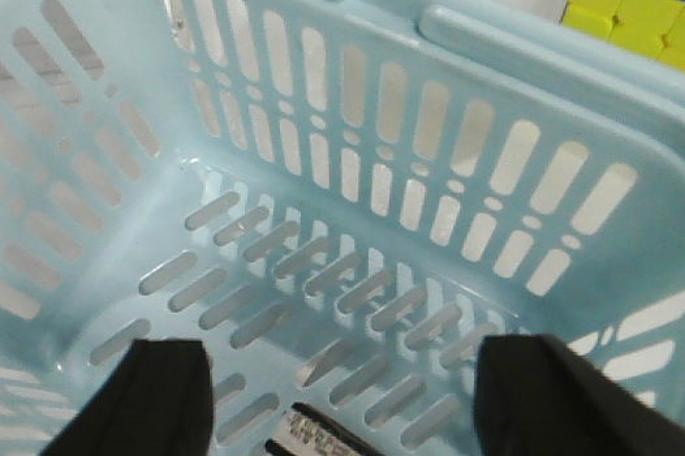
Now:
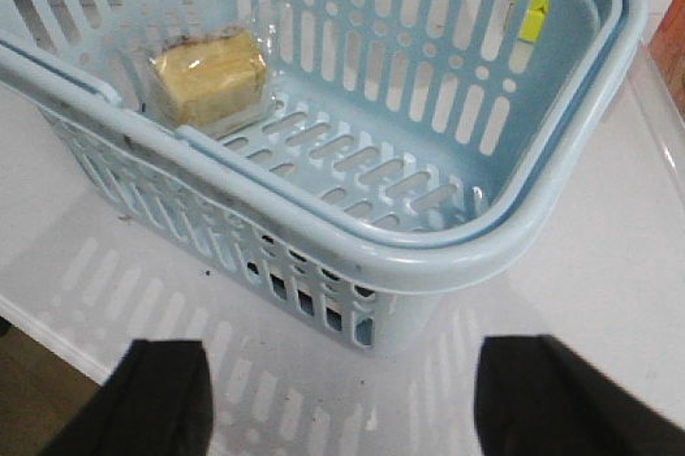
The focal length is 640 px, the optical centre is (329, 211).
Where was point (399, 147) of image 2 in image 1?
[419, 270]
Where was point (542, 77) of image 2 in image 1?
[623, 252]
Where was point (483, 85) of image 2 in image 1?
[533, 233]
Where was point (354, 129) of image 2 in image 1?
[361, 246]
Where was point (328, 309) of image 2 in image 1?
out of view
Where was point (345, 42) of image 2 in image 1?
[340, 157]
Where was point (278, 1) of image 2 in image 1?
[245, 103]
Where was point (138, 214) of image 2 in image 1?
hidden
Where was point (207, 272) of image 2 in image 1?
out of view
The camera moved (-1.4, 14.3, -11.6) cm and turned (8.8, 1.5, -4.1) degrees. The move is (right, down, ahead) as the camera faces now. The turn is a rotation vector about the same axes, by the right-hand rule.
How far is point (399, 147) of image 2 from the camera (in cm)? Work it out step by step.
Same point in image 1: (419, 270)
Lens distortion: small
With the camera's turn undone = (419, 270) rotated by (-8.8, -1.5, 4.1) degrees = (396, 377)
Disparity in y = 377 - 147 = 230 px
Pixels from centre = 377 - 211 = 166 px
Depth = (focal length · move down - pixels from centre · move ahead) / disparity = (640 · 14.3 - 166 · (-11.6)) / 230 = (9152 - (-1925.6)) / 230 = 11077.6 / 230 = 48.2 cm
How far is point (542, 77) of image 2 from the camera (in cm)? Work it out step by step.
Same point in image 1: (623, 252)
Lens distortion: small
With the camera's turn undone = (623, 252) rotated by (-8.8, -1.5, 4.1) degrees = (603, 372)
Disparity in y = 372 - 77 = 295 px
Pixels from centre = 372 - 211 = 161 px
Depth = (focal length · move down - pixels from centre · move ahead) / disparity = (640 · 14.3 - 161 · (-11.6)) / 295 = (9152 - (-1867.6)) / 295 = 11019.6 / 295 = 37.4 cm
